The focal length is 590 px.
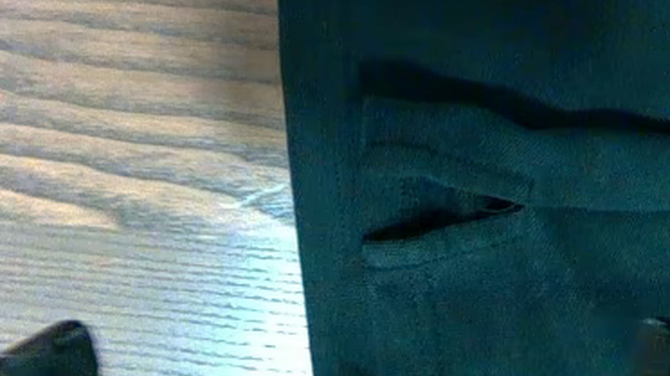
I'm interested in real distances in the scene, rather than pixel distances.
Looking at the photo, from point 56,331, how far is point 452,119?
115mm

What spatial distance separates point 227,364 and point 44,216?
0.244 ft

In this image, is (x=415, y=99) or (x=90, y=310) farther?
(x=90, y=310)

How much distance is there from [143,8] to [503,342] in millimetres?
148

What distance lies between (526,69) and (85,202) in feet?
0.460

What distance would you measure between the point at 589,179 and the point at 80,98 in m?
0.155

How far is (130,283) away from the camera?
19.1 centimetres

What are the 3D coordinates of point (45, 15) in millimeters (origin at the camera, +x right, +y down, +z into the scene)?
(-87, -53, 178)

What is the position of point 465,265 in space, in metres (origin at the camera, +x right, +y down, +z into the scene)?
(0.039, 0.023, 0.176)

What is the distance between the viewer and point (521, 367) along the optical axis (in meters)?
0.179

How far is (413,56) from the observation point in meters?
0.166

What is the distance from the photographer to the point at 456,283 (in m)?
0.177

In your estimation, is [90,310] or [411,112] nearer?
[411,112]

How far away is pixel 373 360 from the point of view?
7.26 inches

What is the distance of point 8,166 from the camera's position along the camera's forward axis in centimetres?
18.8

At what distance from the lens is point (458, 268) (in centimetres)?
17.6

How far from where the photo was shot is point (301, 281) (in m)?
0.184

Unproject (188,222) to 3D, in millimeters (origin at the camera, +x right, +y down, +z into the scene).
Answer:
(-45, 10, 185)

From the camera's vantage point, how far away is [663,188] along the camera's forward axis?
0.540 feet

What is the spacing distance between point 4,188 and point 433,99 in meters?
0.137
